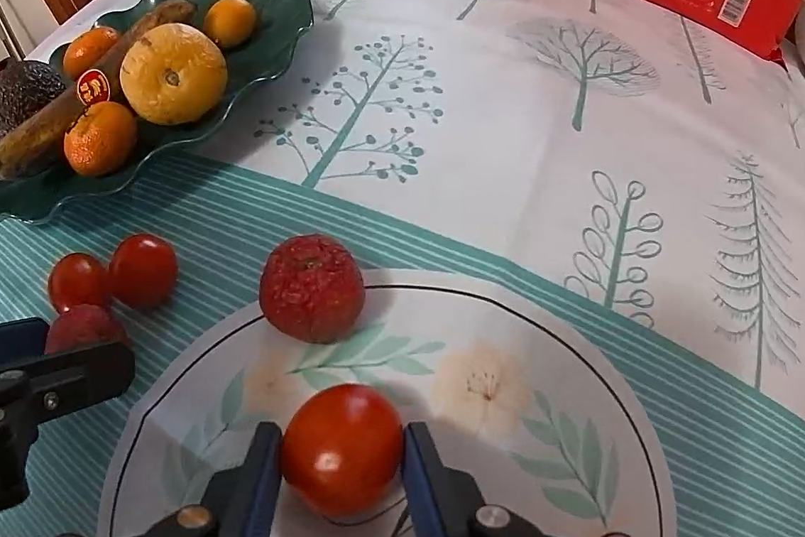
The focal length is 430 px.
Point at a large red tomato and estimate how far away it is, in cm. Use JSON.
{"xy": [341, 452], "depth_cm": 10.6}
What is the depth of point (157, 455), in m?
0.139
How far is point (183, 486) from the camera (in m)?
0.133
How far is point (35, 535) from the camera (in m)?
0.131
